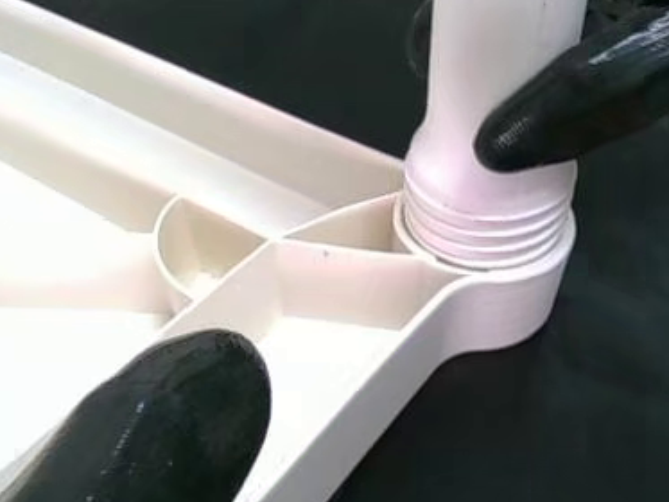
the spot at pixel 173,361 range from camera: 8.4cm.
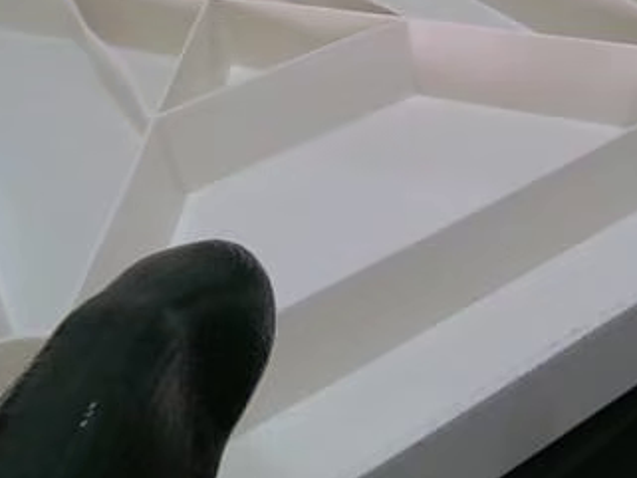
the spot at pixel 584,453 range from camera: 17.3cm.
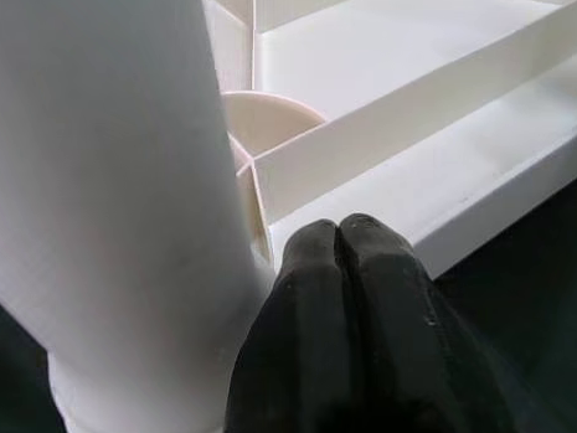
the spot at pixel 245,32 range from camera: 25.1cm.
